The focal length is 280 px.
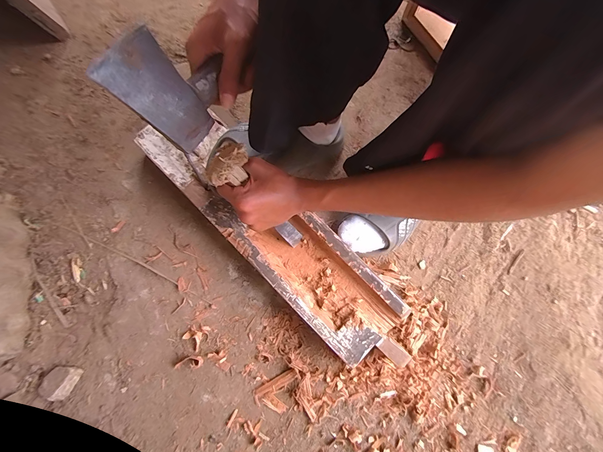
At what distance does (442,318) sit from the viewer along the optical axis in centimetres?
49.2

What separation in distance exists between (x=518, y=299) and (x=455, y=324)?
129 mm

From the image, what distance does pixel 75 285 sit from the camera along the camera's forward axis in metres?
0.503

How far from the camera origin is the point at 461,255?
0.524m

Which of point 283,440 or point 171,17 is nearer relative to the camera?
point 283,440

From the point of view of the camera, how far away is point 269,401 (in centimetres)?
45.5

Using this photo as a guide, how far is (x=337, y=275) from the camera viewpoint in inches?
18.51

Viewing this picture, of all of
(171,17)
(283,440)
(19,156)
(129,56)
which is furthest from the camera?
(171,17)

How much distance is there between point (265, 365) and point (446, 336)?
32.1 cm

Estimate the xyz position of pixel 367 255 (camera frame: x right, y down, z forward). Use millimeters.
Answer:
(124, 56, 517)

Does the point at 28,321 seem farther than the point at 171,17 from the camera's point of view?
No

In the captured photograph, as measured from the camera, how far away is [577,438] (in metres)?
0.460

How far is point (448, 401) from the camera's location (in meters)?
0.467

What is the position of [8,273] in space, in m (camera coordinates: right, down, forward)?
(-0.490, 0.080, 0.461)

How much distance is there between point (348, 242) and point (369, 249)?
41 millimetres

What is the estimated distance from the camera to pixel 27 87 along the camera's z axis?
0.546 metres

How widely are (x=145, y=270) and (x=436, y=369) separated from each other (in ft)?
1.776

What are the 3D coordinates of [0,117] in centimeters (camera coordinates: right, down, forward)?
(-56.5, -20.4, 51.8)

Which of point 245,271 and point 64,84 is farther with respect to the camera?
point 64,84

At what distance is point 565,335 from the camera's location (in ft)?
1.595

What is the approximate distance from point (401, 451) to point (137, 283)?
1.718 ft

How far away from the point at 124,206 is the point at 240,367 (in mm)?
360

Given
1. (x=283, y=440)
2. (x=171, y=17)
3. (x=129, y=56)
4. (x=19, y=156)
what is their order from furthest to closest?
1. (x=171, y=17)
2. (x=19, y=156)
3. (x=283, y=440)
4. (x=129, y=56)
